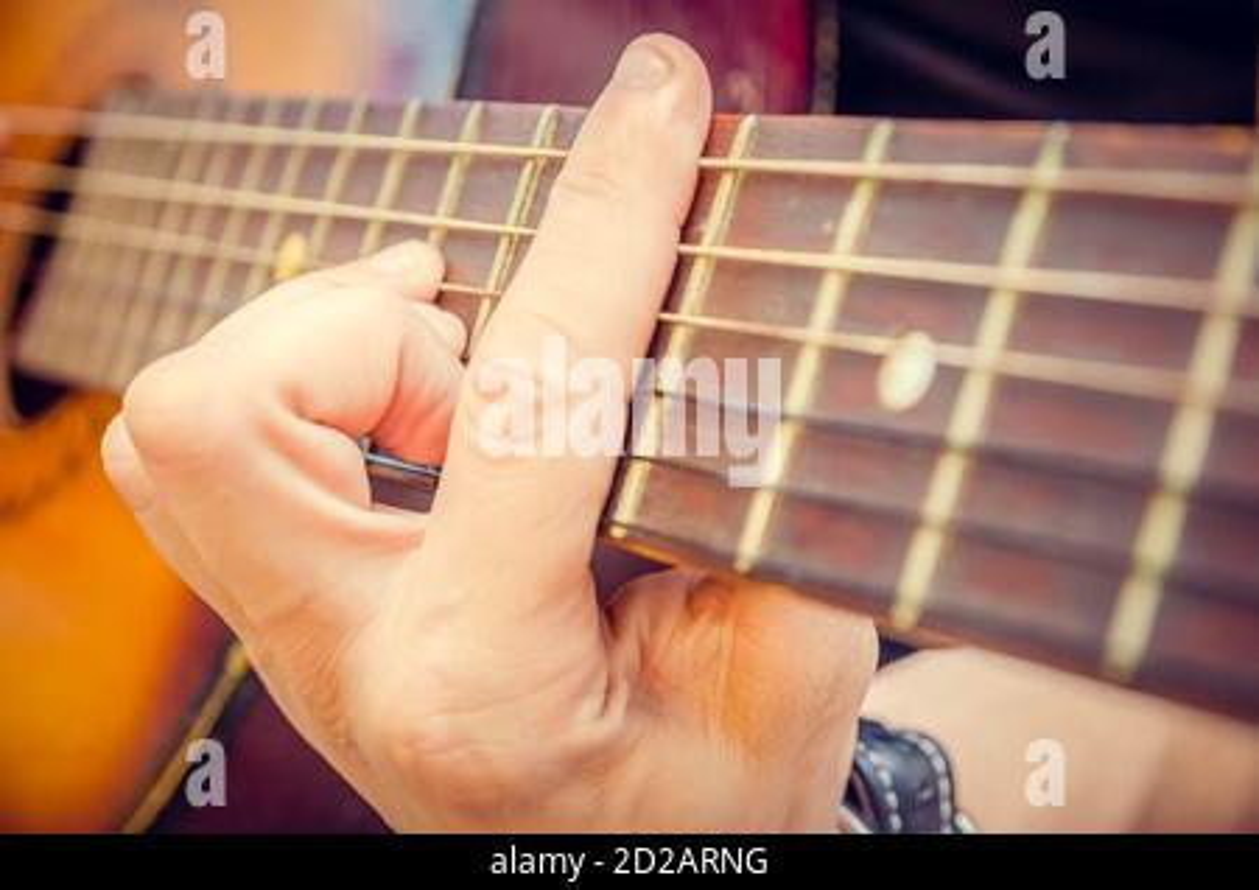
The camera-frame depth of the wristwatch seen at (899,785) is ten inches.
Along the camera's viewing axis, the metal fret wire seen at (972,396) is six inches out.
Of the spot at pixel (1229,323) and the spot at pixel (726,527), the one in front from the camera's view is the spot at pixel (1229,323).
